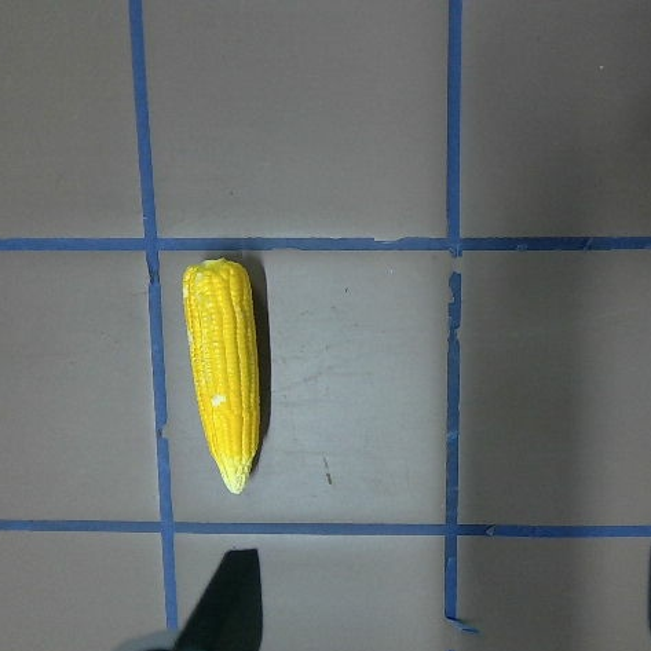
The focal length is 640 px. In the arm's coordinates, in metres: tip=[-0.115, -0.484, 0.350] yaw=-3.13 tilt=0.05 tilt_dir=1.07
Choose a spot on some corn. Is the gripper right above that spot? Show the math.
Corn: pixel (218, 299)
Spot straight below the gripper: (426, 339)
Error right in the image: about -0.154 m
Error up in the image: about 0.036 m
Image right, in the arm's axes = (cos(yaw), sin(yaw)) = (cos(-3.13), sin(-3.13)) = (-1.000, -0.012)
Image up, in the arm's axes = (-sin(yaw), cos(yaw)) = (0.012, -1.000)
Move = error right * image right + error up * image up = -0.154 * (-1.000, -0.012) + 0.036 * (0.012, -1.000) = (0.154, -0.034) m
New position = tip + move = (-0.115, -0.484) + (0.154, -0.034) = (0.039, -0.518) m
Distance to move = sqrt(0.154^2 + (-0.034)^2) = 0.158 m
Lined up (within 0.02 m)? 0.158 >= 0.02, so no
